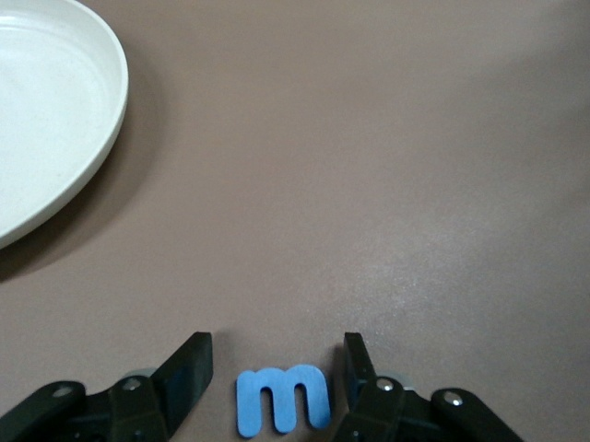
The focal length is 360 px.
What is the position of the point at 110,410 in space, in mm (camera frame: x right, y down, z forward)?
(-56, 55, 105)

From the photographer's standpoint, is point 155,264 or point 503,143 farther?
point 503,143

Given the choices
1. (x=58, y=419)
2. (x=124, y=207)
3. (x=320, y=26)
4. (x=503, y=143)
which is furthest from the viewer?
(x=320, y=26)

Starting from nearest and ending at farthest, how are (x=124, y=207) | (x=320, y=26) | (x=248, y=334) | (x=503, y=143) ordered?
(x=248, y=334) → (x=124, y=207) → (x=503, y=143) → (x=320, y=26)

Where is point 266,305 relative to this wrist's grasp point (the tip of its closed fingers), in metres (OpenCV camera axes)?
(-0.004, -0.025, 0.001)

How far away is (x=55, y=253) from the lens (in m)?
0.172

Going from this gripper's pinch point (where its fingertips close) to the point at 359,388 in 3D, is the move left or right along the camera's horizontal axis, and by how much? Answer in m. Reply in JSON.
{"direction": "right", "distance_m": 0.031}

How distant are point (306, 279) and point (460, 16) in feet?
0.790

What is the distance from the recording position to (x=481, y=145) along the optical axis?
0.213 m

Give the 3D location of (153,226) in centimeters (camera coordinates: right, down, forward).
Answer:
(-7.3, 0.1, 18.1)

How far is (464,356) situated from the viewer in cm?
15.8

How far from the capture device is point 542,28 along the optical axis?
0.873 feet

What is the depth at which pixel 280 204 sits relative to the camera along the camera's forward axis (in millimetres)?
189

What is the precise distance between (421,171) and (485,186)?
0.036 meters

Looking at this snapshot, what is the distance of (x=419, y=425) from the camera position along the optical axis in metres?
0.102

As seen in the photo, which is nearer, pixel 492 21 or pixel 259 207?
pixel 259 207

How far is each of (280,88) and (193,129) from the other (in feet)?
0.203

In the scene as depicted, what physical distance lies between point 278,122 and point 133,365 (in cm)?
14.9

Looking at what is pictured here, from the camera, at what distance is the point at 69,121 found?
0.669ft

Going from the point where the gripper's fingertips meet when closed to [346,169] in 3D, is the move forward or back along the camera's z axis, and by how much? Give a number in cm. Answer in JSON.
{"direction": "forward", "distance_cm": 3.7}

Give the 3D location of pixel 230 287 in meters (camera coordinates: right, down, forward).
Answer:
(-0.032, 0.030, 0.168)

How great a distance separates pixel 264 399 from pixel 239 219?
0.280ft

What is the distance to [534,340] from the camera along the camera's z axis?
163 mm

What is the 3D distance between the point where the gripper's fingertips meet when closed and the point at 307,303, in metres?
0.030

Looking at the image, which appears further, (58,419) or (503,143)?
(503,143)

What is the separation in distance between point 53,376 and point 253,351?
0.083 metres

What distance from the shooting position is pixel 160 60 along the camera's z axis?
0.234m
